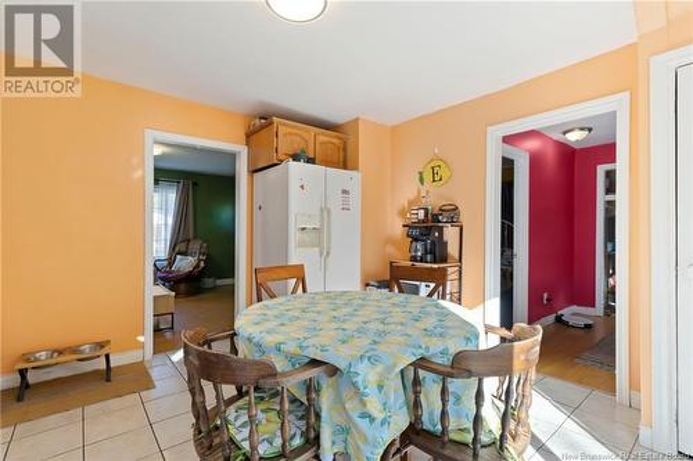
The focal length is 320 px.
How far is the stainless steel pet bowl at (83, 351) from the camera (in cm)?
265.8
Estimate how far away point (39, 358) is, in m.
2.51
